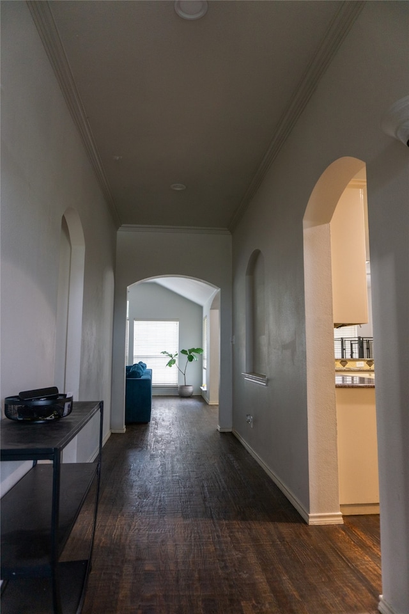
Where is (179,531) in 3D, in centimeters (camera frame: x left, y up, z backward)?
(15, -138, -251)

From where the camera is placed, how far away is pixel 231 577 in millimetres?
2014

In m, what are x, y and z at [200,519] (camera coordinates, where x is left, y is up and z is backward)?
(0.02, -1.40, -2.68)

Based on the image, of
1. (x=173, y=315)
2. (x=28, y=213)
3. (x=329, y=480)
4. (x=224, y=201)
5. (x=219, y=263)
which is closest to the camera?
(x=28, y=213)

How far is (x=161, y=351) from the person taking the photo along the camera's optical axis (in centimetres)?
1077

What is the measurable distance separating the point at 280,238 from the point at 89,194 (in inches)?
70.5

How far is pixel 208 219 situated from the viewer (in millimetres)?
5477

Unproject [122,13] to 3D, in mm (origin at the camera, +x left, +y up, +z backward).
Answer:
(434, 1548, -2150)

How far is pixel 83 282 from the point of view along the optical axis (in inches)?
139

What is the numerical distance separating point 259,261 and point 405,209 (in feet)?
10.0

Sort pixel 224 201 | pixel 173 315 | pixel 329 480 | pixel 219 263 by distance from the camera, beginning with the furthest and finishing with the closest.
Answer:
pixel 173 315
pixel 219 263
pixel 224 201
pixel 329 480

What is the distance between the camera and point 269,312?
3787mm

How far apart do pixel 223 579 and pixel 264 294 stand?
2938mm

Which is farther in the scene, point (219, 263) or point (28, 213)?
point (219, 263)

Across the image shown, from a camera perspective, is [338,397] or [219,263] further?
[219,263]

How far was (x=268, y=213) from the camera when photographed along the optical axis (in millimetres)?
3877

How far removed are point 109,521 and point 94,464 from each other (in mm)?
670

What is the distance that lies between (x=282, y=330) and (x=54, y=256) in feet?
6.02

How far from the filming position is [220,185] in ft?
14.5

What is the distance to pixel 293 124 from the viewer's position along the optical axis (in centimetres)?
312

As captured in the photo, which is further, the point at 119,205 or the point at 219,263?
the point at 219,263

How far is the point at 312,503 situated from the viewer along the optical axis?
265cm

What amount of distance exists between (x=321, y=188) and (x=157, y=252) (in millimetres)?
3459
